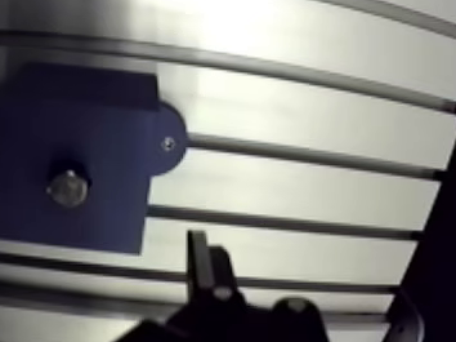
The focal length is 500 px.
> Can you tell whether the small shiny bolt at pixel (67, 186) is broader than 0.029 m?
no
> How far is the small shiny bolt at pixel (67, 186) from where the picture was taken? Tell me briefly.
0.216 m from the camera.
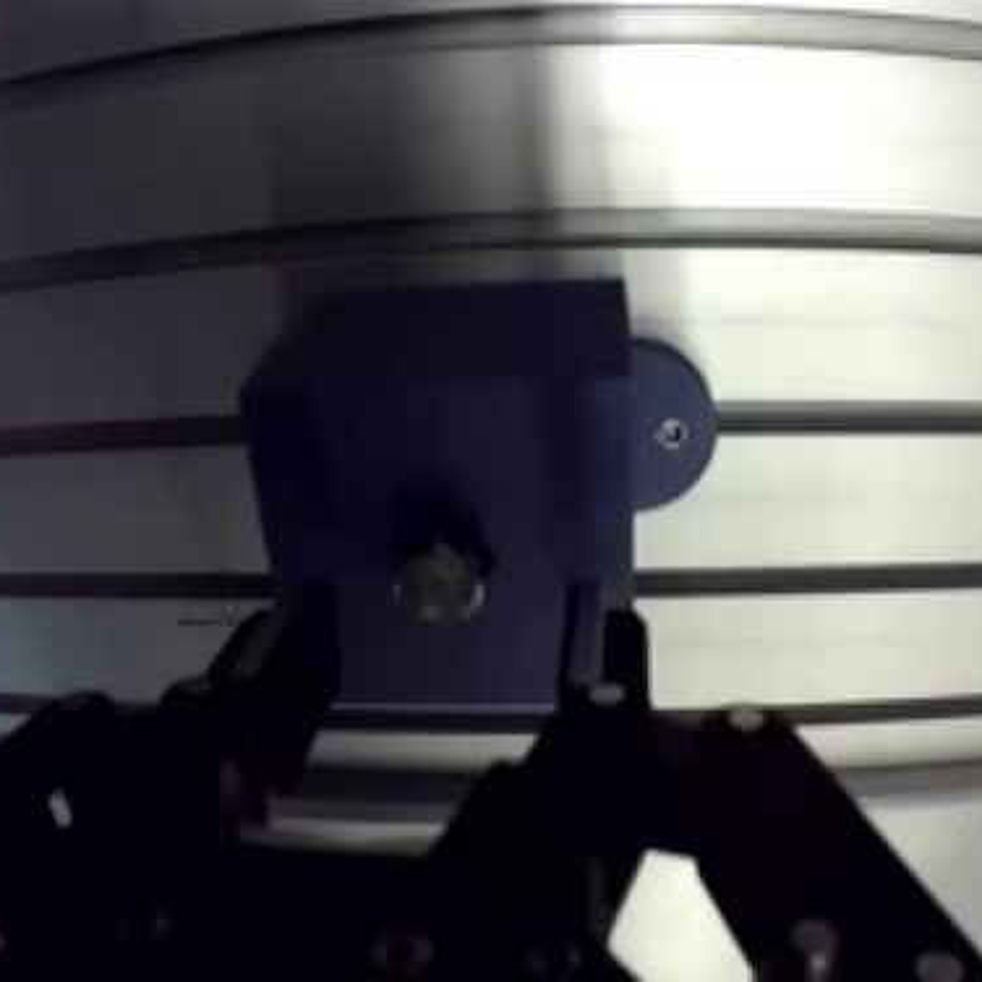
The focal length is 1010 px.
> How far is the small shiny bolt at pixel (440, 583) from where the picture was taken? Tell me briefly.
0.186 m from the camera.
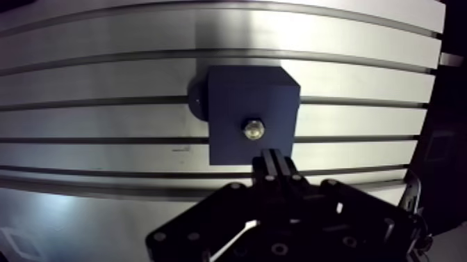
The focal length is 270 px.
> How far is the dark blue block from where the picture was taken? Tell me briefly.
0.209 m from the camera.
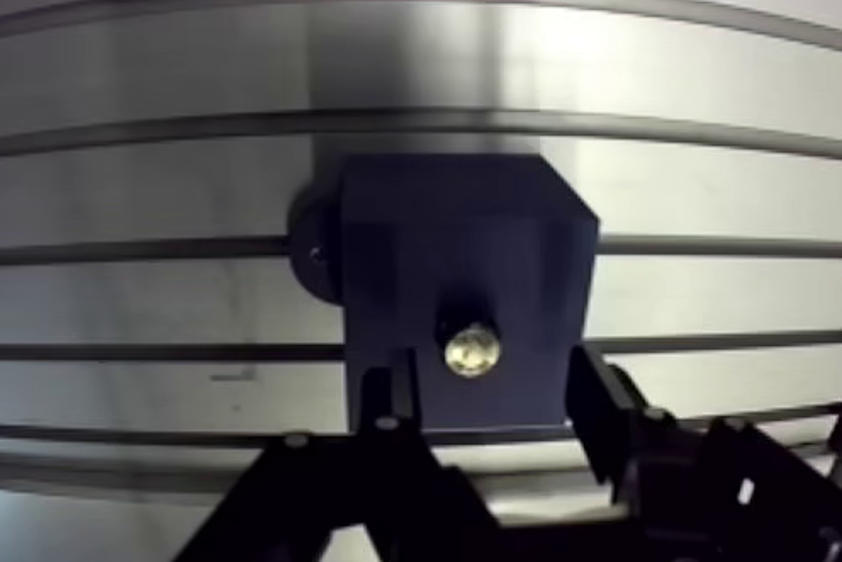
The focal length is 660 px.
> How far is the small metal bolt at pixel (472, 350) from where the picture was taken? Tell me briefly.
0.190 m from the camera.
